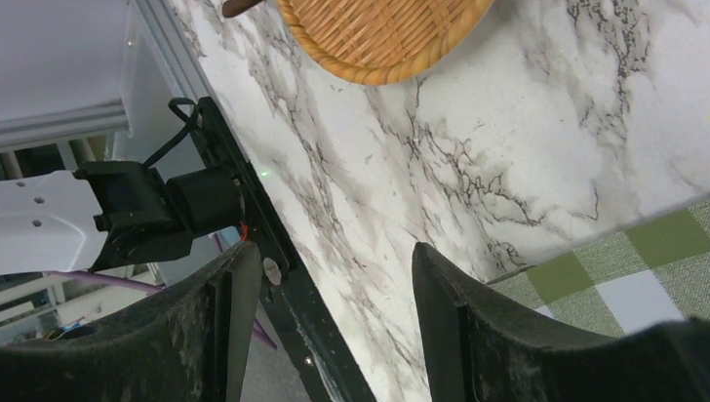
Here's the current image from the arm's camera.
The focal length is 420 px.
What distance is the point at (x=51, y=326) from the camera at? 73.9 inches
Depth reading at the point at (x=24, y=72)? 20.6 inches
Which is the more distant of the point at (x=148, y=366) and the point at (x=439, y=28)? The point at (x=439, y=28)
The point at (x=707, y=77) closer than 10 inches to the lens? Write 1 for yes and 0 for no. 1
